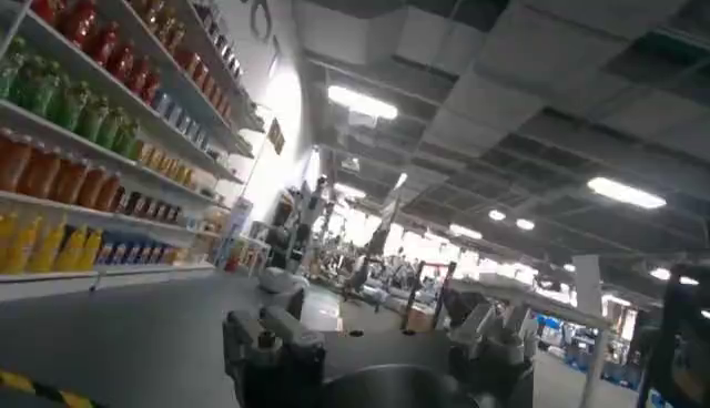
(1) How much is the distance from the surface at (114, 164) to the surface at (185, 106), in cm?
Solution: 99.1 centimeters
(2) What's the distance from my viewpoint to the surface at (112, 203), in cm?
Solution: 223.9 centimeters
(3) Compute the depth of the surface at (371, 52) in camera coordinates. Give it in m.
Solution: 6.085 meters
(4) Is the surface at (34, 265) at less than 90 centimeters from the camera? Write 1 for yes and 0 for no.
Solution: 0
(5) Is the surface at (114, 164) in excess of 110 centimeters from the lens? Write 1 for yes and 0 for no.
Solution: 1
